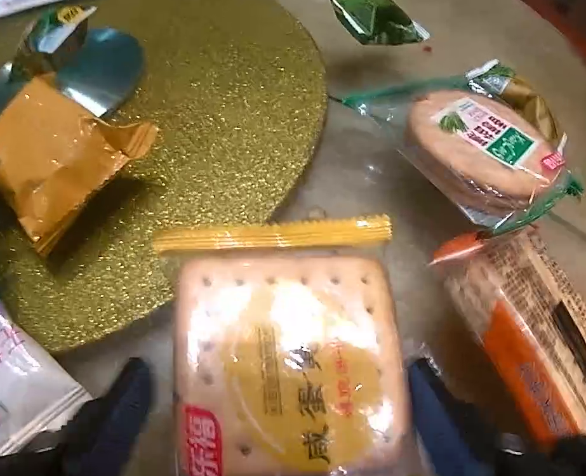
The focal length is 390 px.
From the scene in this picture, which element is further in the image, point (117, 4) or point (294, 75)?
point (117, 4)

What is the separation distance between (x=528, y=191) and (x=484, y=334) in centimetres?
6.3

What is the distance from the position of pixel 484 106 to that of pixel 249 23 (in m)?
0.160

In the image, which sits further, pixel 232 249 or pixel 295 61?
pixel 295 61

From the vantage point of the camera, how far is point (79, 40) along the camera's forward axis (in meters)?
0.183

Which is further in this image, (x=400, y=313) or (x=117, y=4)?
(x=117, y=4)

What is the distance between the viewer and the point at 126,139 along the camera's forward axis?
5.68 inches

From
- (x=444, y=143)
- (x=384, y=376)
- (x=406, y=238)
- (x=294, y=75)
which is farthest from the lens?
(x=294, y=75)

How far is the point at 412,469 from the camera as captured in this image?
0.093 meters

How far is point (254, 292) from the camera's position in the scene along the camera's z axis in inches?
4.47

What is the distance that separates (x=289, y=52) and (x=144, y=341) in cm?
18.2

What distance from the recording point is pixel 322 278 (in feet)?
0.386

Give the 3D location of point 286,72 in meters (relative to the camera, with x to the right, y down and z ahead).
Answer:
(-0.003, -0.096, 0.211)

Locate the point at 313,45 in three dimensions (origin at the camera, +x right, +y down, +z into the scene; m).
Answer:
(0.014, -0.124, 0.229)

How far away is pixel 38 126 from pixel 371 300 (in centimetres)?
14.5

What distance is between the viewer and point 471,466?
0.067 metres

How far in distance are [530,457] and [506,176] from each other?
0.110 metres

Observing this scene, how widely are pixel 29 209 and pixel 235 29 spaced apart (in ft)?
0.573

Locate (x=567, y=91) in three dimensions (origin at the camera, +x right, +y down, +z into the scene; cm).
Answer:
(25.5, -14.1, 27.8)

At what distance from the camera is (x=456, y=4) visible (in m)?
0.328

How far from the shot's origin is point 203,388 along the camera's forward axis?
0.319 ft

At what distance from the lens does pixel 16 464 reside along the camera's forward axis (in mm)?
56

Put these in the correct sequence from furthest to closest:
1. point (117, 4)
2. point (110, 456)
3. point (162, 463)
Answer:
point (117, 4) → point (162, 463) → point (110, 456)
